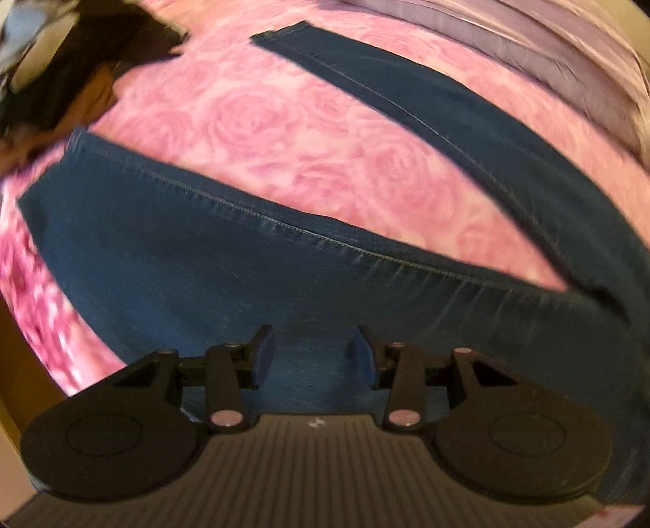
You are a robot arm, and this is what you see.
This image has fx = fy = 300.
Tell me the distance from the camera to the pink rose-patterned bedspread at (284, 138). Give it in m. Return JSON.
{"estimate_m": 0.264}
Does the camera see the point at (322, 304) from a shorter distance than the point at (105, 63)? Return JSON.
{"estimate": true}
What's the camera depth reading for the point at (124, 264) (m)? Return JSON.
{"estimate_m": 0.186}
